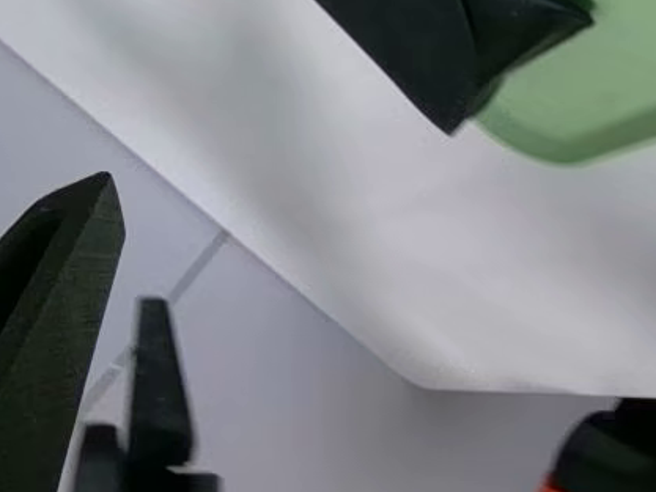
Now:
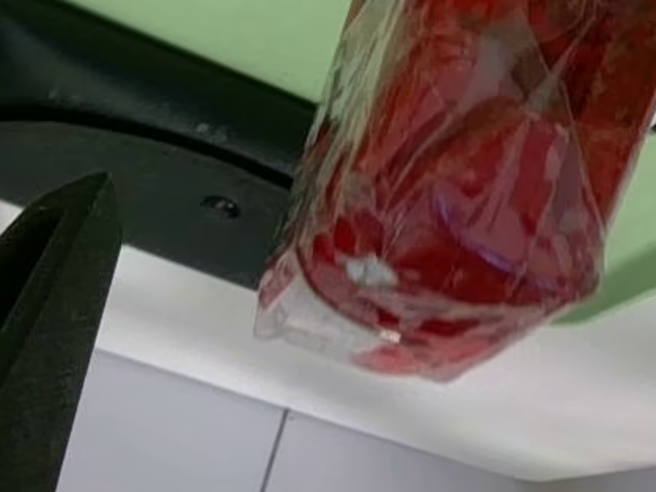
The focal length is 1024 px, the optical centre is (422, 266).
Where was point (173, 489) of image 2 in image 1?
hidden
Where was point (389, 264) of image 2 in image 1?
out of view
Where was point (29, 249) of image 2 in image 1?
on the gripper
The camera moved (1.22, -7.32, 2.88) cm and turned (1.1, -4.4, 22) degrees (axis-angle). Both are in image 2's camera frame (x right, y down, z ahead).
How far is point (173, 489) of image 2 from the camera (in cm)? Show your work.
In image 1: hidden, so can't triangulate
Depth by eye ≈ 74.0 cm
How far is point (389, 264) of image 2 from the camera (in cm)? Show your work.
In image 1: out of view, so can't triangulate
Depth by eye ≈ 9.9 cm
